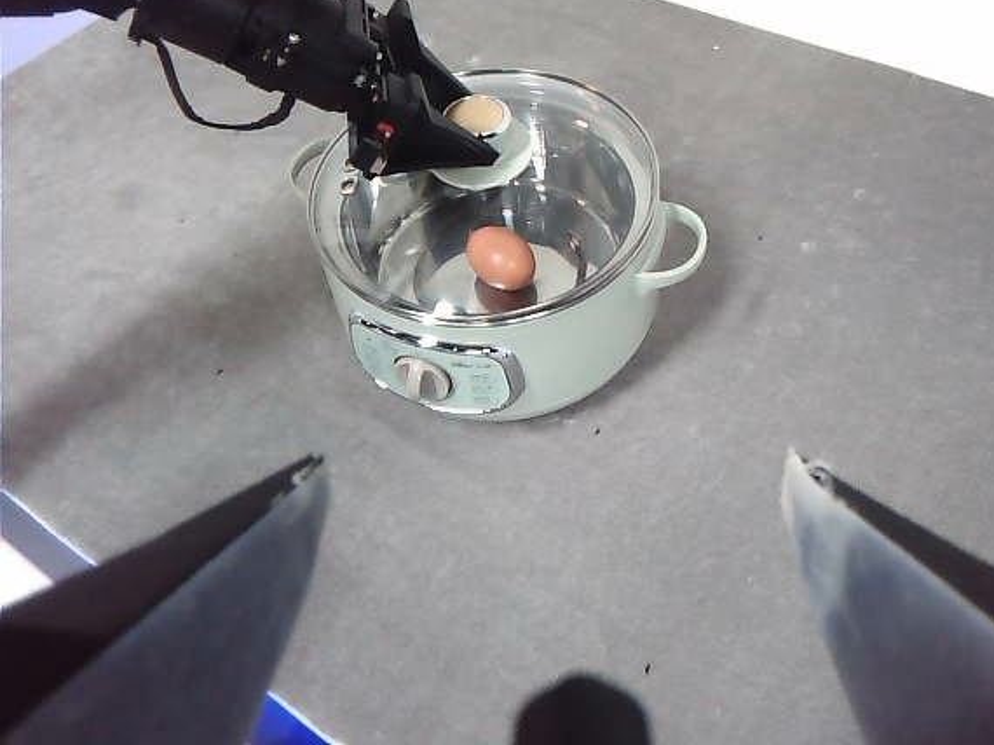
Of the lid and the knob at (424, 379), the one sitting further away is the lid.
Comparing the egg at (501, 257) and the pot, the more distant object is the egg.
The estimated width of the egg at (501, 257) is 5 cm.
